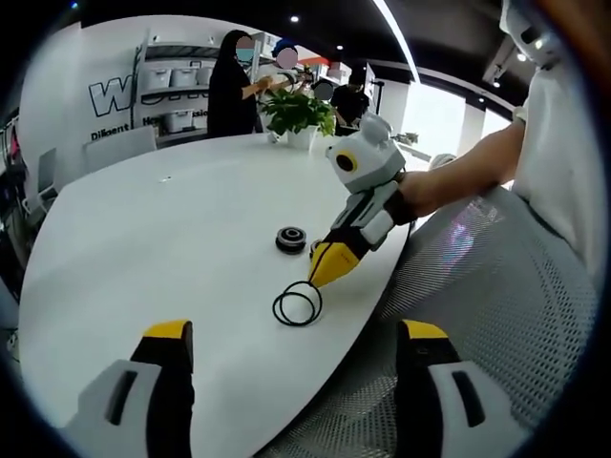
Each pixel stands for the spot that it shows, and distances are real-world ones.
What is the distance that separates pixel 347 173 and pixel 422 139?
5594 millimetres

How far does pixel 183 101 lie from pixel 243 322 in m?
2.943

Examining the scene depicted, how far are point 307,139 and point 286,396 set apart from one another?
0.956 meters

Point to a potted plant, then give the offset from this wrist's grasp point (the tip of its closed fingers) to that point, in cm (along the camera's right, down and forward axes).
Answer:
(298, 115), offset (-1.7, -58.3, 67.9)

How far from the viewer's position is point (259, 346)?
16.0cm

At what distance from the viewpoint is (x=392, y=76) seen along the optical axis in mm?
3844

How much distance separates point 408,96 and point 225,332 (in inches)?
239.92

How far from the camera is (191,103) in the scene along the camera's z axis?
6.630 feet

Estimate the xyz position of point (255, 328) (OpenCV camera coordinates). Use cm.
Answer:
(-4.4, 9.2, 17.5)

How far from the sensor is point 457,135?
3575 mm

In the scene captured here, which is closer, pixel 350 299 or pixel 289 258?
pixel 350 299

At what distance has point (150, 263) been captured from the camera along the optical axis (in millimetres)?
216

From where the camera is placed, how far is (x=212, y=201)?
377 mm

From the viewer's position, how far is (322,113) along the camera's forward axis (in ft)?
2.601

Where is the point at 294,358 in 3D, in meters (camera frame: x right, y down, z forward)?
(-0.006, 0.112, 0.155)

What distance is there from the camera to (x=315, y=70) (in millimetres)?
2806

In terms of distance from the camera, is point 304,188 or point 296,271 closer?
point 296,271

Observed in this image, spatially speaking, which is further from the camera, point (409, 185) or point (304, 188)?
point (304, 188)
